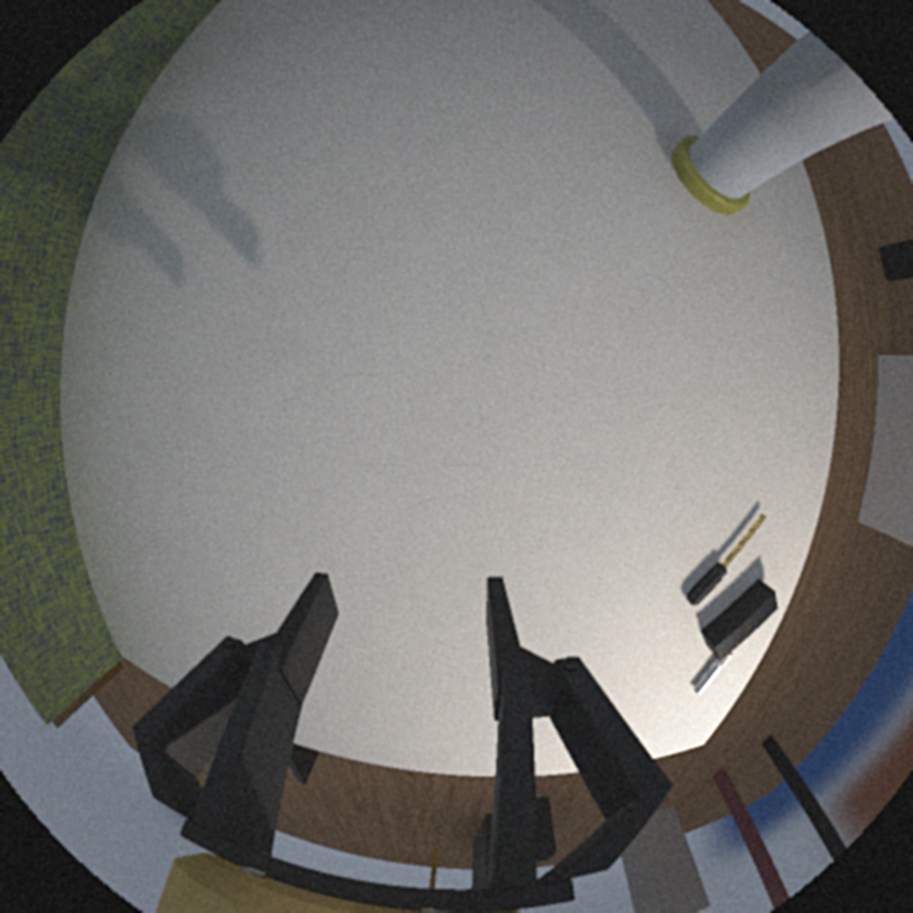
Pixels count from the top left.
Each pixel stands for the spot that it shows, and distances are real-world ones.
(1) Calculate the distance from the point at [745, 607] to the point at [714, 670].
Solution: roughly 9.6 centimetres
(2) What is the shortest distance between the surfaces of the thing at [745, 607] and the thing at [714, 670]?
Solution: roughly 2.4 centimetres
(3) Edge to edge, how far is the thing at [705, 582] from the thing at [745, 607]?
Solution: roughly 5.4 centimetres
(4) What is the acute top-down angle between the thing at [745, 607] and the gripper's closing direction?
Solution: roughly 37 deg
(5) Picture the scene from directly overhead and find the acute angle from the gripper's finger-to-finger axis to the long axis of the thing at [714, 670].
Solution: roughly 69 deg
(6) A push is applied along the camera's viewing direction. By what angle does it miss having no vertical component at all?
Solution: roughly 80 deg
